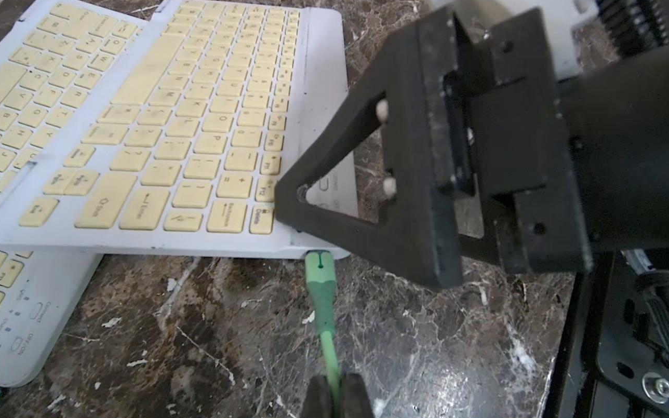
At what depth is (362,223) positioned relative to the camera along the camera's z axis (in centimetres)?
10.7

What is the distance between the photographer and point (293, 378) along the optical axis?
200mm

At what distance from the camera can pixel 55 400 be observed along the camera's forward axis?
18.6 cm

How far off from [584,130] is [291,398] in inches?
7.13

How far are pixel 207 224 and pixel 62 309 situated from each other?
12.4cm

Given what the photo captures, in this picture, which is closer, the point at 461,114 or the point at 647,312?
the point at 461,114

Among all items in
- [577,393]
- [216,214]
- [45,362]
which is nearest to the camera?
[216,214]

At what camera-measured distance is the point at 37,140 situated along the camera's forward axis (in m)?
0.233

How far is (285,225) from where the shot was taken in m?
0.144

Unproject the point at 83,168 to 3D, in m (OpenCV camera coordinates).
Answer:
(-0.112, -0.017, 0.156)

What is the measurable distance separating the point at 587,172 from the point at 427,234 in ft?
0.171

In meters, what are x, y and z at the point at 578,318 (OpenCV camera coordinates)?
(0.159, 0.066, 0.230)

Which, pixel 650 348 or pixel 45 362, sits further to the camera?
pixel 650 348

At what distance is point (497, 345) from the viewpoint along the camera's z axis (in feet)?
0.720

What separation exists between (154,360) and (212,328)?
1.33 inches

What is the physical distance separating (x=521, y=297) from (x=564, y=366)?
4.3cm

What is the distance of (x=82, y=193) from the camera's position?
0.146 meters

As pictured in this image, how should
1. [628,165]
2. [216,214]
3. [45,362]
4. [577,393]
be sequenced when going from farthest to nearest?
[577,393]
[45,362]
[216,214]
[628,165]

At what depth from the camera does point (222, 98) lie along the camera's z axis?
0.199m

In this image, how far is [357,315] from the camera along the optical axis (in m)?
0.216

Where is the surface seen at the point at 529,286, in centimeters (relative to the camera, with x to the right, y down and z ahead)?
(13.0, 4.8, 23.5)

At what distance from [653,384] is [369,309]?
0.169 meters

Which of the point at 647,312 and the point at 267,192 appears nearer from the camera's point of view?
the point at 267,192
